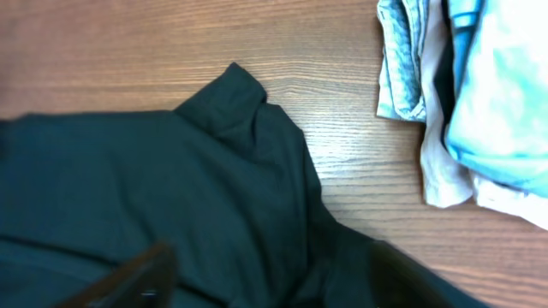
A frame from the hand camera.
[request] Would a 7.5 centimetres advance of the TCP along its approach vector fall short of the fabric @ <446, 180>? Reply YES or NO.
[reply] YES.
[request] Looking at this frame, how far are the fingertips from the dark cloth @ <191, 176>? Round it. Don't use digits.
[reply] Twenty-nine centimetres.
[request] Need the left-right offset of the fabric @ <446, 180> wrt the fingertips. Round it. Don't use digits.
[reply] Eighteen centimetres right.
